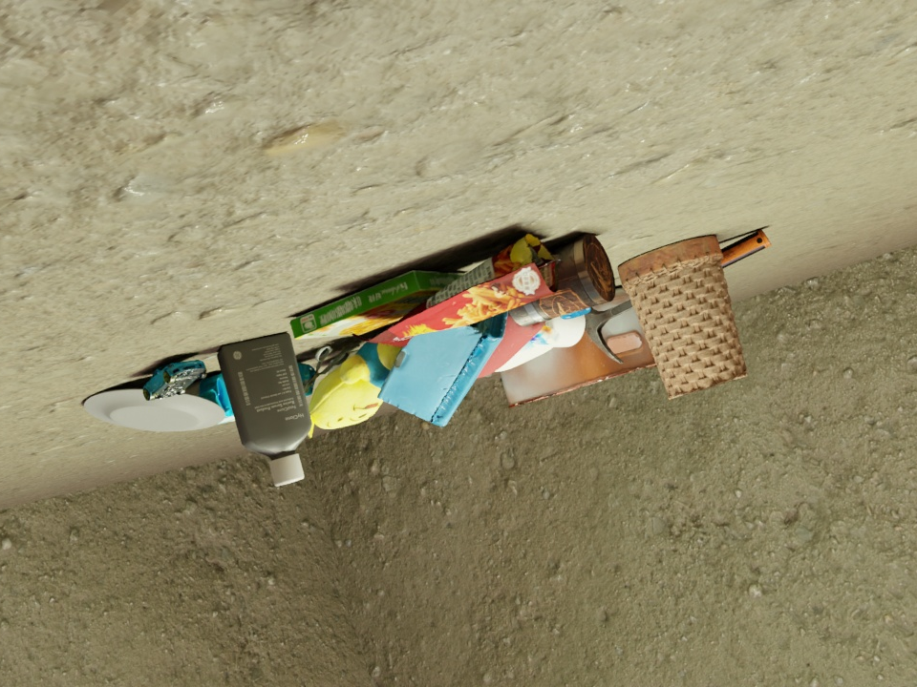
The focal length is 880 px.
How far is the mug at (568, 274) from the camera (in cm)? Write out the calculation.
Edges: (509, 312), (614, 277)
Actual size: about 12.5 cm
Apparent size = sqrt((614 - 509)^2 + (312 - 277)^2) = 111 px
Depth = focal length * actual size / apparent size = 880 * 12.5 / 111 = 99.1 cm
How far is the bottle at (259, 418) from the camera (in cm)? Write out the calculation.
Edges: (251, 338), (291, 483)
Actual size: about 17.9 cm
Apparent size = sqrt((291 - 251)^2 + (483 - 338)^2) = 150 px
Depth = focal length * actual size / apparent size = 880 * 17.9 / 150 = 105.0 cm
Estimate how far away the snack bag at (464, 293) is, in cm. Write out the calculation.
Edges: (375, 342), (540, 239)
Actual size: about 20.4 cm
Apparent size = sqrt((540 - 375)^2 + (342 - 239)^2) = 195 px
Depth = focal length * actual size / apparent size = 880 * 20.4 / 195 = 92.1 cm
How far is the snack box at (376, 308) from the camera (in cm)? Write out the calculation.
Edges: (296, 338), (461, 274)
Actual size: about 19.9 cm
Apparent size = sqrt((461 - 296)^2 + (338 - 274)^2) = 177 px
Depth = focal length * actual size / apparent size = 880 * 19.9 / 177 = 98.9 cm
